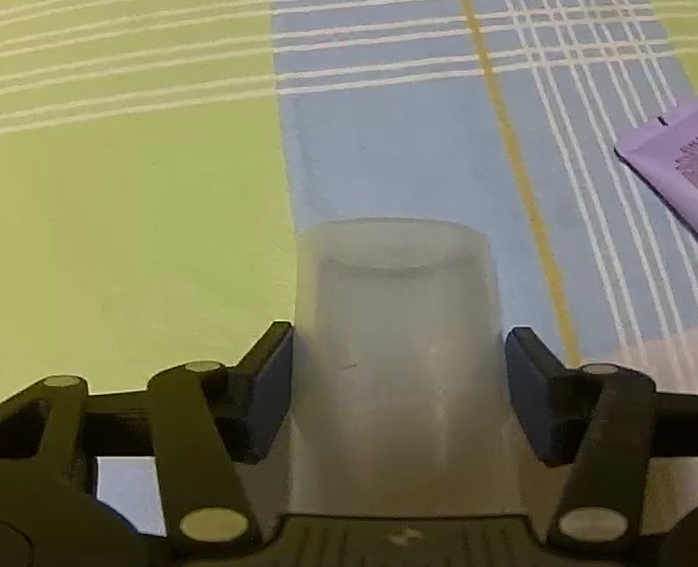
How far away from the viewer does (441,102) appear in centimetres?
20.0

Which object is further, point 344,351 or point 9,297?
point 9,297

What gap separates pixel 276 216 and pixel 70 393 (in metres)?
0.10

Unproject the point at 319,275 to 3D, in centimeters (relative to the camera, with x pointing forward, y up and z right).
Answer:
(15.3, 0.2, -0.7)

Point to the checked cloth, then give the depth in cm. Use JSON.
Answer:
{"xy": [92, 187], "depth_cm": 19.1}

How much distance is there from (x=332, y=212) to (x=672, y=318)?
0.11m

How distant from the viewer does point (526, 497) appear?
158 mm

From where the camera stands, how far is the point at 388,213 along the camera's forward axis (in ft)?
0.62

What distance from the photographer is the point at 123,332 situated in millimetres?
178

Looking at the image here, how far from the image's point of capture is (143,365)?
0.574 feet

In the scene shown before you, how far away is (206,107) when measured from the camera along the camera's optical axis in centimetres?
19.9

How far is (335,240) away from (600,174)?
0.303ft

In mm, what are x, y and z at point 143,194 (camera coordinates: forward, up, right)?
(191, 26, -63)

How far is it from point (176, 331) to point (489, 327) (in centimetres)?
8.5

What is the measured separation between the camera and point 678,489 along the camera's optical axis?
0.16 meters

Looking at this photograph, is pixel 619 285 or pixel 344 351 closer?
pixel 344 351

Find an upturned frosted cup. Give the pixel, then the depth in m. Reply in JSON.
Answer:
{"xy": [400, 326], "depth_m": 0.148}

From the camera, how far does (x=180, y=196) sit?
0.19 m
